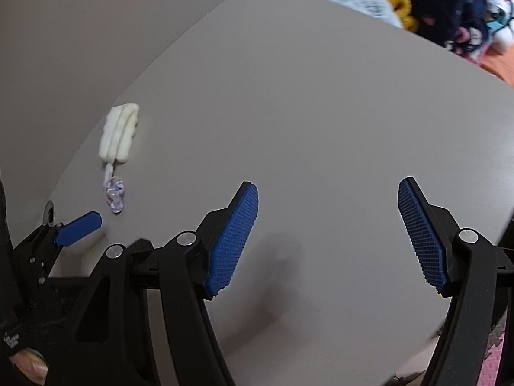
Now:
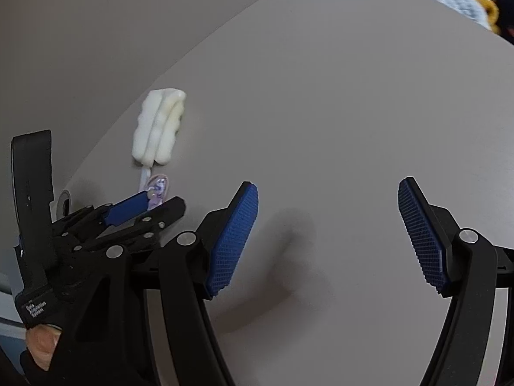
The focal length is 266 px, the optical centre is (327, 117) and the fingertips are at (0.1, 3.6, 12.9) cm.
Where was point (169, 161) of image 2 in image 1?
[127, 160]
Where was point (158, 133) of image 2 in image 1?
[118, 136]
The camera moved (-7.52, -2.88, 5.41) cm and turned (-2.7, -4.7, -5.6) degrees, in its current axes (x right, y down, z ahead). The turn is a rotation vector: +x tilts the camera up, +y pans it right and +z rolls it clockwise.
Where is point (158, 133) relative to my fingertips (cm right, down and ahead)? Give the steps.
Same point in image 1: (118, 136)
Lens distortion: too large to triangulate
Estimated depth ≈ 22.0 cm
Right of the camera ≈ -16.5 cm
Down from the camera ≈ 1.5 cm
From the fingertips = (right, down, depth) − fingertips = (-16.5, 1.5, 22.0) − (0.1, 3.6, 12.9) = (-16.6, -2.1, 9.1) cm
Between the fingers? no
